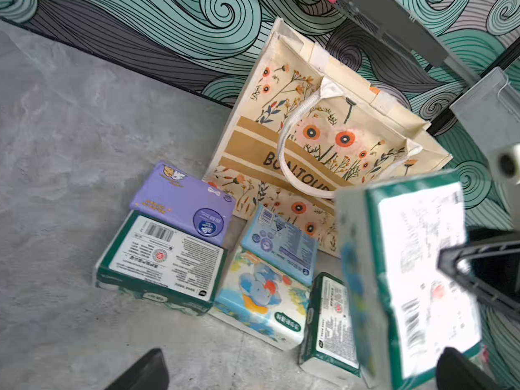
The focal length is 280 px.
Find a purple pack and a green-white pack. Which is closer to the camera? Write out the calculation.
Purple pack: pixel (175, 197), depth ~ 41.6 cm
Green-white pack: pixel (403, 217), depth ~ 19.7 cm
Depths: 19.7 < 41.6
Closer to the camera: green-white pack
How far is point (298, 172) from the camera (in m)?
0.48
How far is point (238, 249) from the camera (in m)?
0.43
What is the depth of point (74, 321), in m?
0.32
